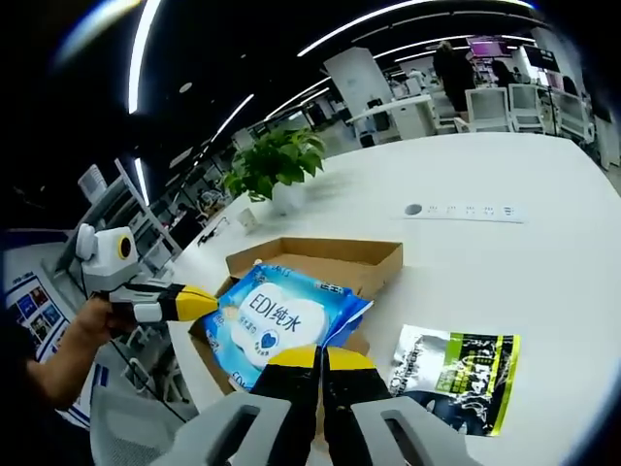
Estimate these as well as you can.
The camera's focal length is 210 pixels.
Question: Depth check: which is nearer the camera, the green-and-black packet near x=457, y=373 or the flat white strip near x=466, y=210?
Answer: The green-and-black packet is closer to the camera.

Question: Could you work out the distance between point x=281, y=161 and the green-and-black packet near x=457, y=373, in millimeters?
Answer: 656 millimeters or so.

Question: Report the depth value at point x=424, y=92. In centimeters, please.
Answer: It's roughly 341.9 centimeters from the lens.

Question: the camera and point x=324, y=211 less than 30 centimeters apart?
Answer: No

